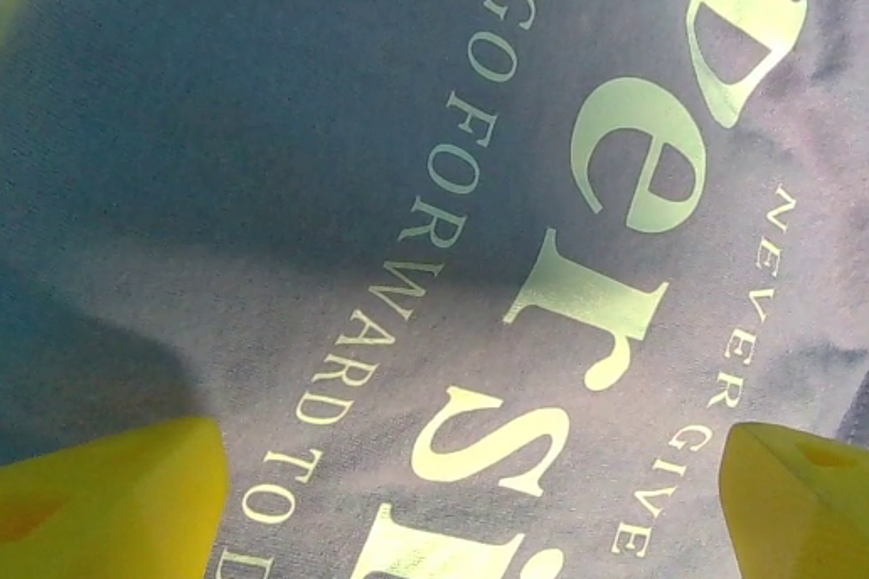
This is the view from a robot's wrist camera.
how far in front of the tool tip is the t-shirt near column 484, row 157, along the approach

1.1 in.

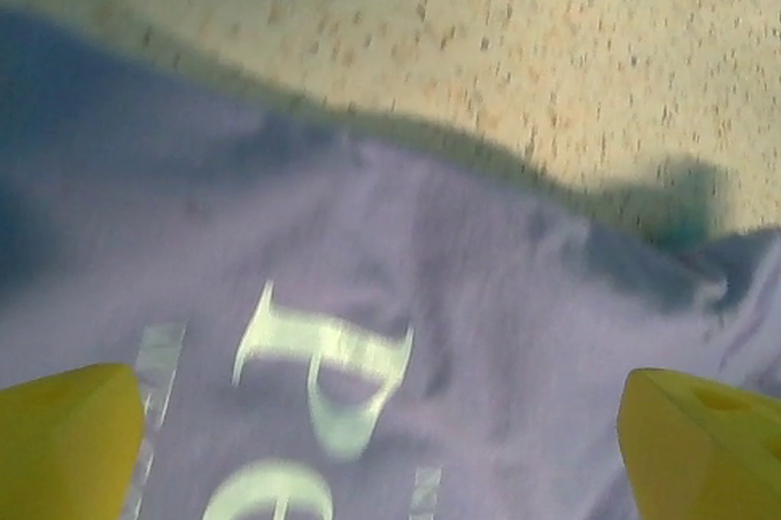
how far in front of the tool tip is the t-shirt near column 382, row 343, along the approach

2.2 in.

